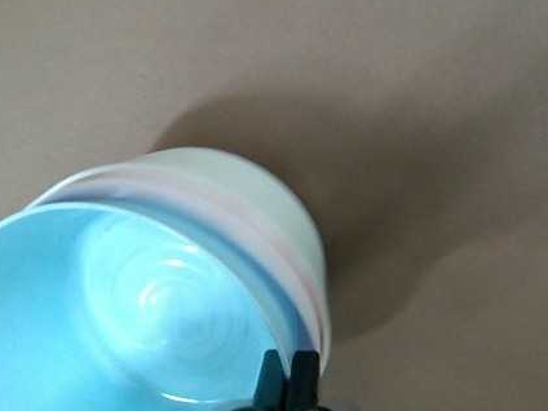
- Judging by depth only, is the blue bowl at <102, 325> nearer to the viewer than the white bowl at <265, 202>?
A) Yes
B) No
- B
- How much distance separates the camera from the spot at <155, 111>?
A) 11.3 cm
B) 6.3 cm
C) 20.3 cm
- C
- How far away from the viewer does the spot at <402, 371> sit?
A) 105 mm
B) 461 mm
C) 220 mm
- C
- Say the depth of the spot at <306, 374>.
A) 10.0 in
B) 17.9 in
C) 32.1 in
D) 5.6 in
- D
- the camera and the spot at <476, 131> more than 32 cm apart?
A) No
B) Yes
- A
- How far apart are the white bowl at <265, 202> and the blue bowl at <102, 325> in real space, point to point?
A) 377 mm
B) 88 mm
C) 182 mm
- B
